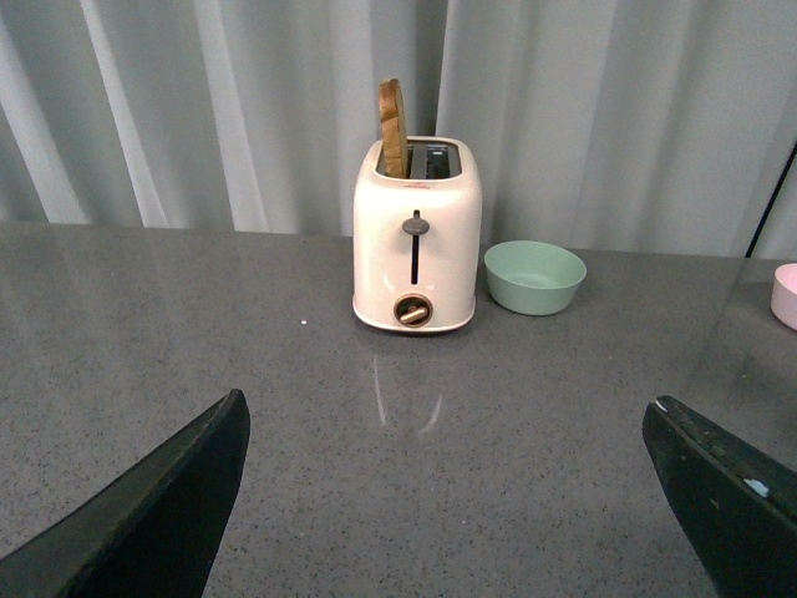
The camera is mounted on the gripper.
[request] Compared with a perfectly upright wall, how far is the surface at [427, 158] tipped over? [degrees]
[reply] 88
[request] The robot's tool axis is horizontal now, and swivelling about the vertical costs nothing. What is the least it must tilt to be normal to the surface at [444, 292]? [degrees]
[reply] 0
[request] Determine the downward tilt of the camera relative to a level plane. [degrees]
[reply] 30
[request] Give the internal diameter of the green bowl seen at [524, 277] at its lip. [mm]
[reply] 121
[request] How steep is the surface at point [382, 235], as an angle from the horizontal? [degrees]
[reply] 89
